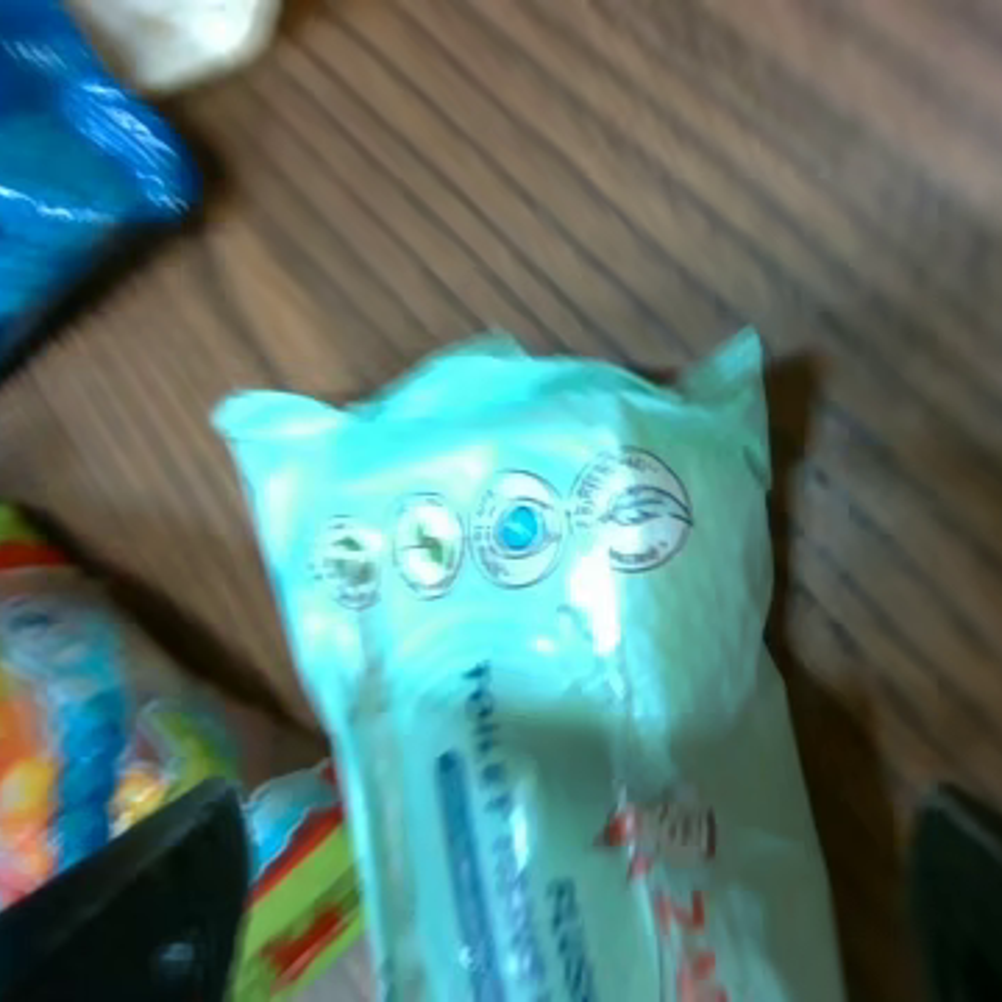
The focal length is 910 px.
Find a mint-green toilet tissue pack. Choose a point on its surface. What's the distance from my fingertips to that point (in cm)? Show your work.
Where the fingertips would meet: pixel (571, 828), depth: about 9.5 cm
Mint-green toilet tissue pack: pixel (510, 516), depth: about 11.2 cm
Forward = object depth - fingertip depth = 11.2 - 9.5 = 1.7 cm
Right of the fingertips: about -0.8 cm
Down from the fingertips: about -3.2 cm
Distance = sqrt(forward^2 + right^2 + down^2) = sqrt(1.7^2 + (-0.8)^2 + (-3.2)^2) = 3.7 cm
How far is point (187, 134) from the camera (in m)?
0.166
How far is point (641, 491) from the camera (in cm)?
10.8
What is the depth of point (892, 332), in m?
0.126
